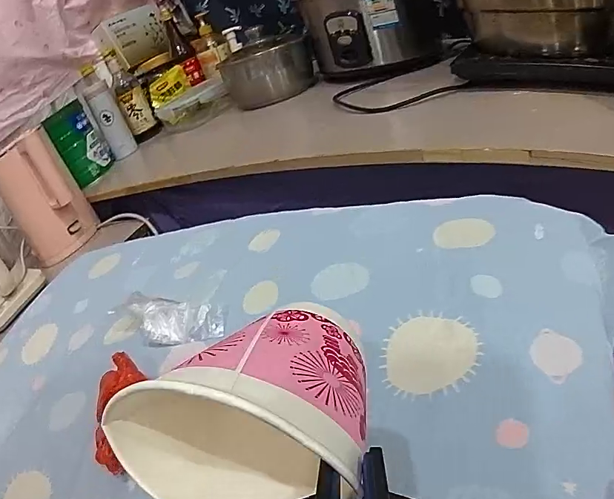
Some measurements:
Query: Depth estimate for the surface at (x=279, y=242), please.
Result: 451 millimetres.
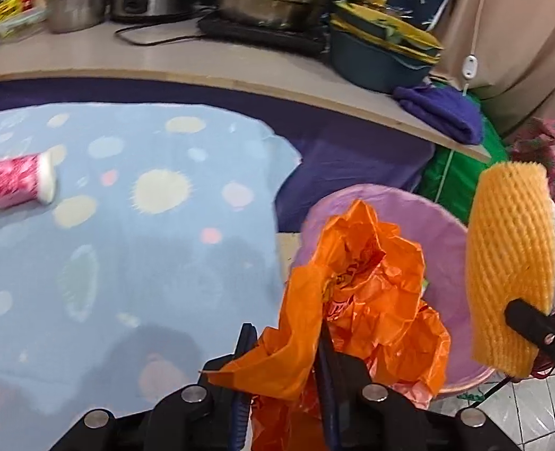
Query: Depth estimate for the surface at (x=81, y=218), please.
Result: 278 millimetres.
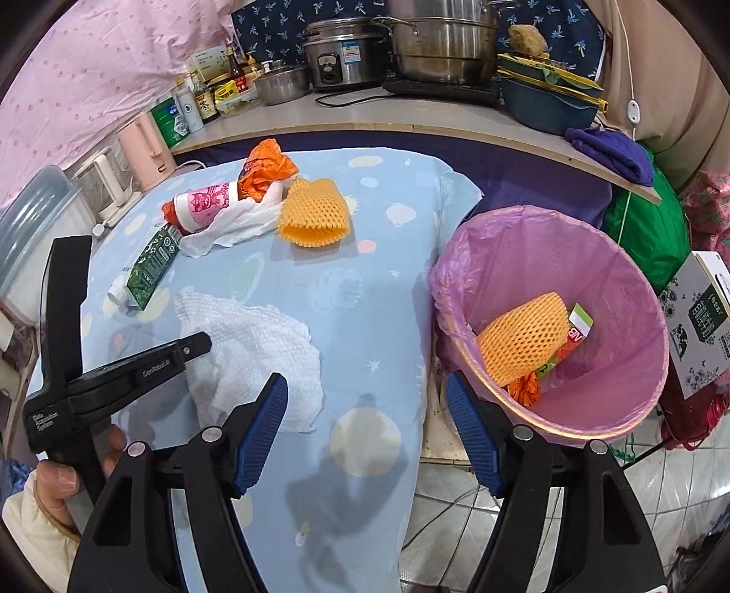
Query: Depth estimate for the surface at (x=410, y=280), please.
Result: 258 millimetres.
